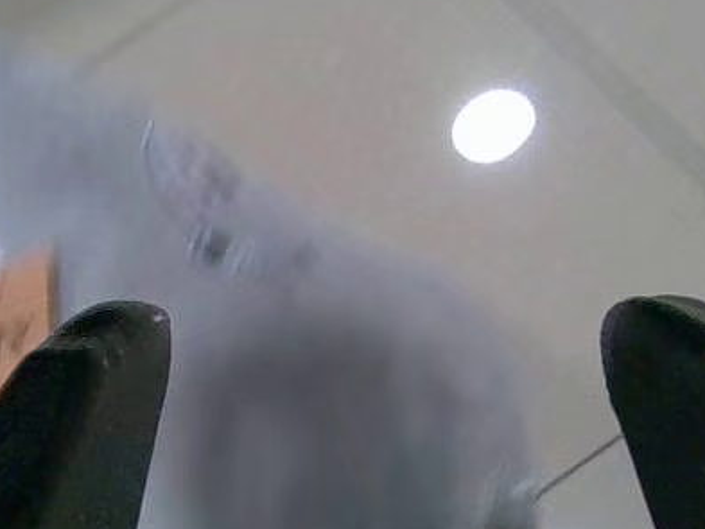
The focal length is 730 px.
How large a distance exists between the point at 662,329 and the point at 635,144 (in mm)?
529

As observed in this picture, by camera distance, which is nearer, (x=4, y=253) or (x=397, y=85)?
(x=4, y=253)

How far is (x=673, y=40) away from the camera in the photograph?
59.9cm

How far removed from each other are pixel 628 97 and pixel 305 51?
27.5 centimetres

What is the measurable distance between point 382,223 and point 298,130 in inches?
4.51

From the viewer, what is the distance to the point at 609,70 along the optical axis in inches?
23.64

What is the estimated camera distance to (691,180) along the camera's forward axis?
56.2 cm

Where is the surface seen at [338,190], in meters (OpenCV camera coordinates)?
(-0.012, -0.060, 0.600)

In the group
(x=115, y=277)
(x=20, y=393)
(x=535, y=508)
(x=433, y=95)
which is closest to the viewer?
(x=20, y=393)

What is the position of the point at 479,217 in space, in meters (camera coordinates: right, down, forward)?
(0.099, -0.036, 0.577)

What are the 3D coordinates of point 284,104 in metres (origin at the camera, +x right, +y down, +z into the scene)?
(-0.059, -0.138, 0.634)

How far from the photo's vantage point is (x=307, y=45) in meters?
0.651

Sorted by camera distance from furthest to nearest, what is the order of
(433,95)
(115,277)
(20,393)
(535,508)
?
(433,95) → (535,508) → (115,277) → (20,393)

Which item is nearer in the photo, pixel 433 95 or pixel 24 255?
pixel 24 255

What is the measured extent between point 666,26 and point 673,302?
0.586m

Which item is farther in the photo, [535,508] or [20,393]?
[535,508]

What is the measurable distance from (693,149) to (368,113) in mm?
257

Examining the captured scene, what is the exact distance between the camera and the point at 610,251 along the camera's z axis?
55.4cm

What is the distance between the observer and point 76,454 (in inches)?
2.66

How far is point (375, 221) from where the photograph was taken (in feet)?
1.924

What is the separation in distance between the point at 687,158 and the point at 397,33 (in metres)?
0.260

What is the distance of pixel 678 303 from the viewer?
9.6 centimetres

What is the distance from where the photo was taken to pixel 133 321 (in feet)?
0.310
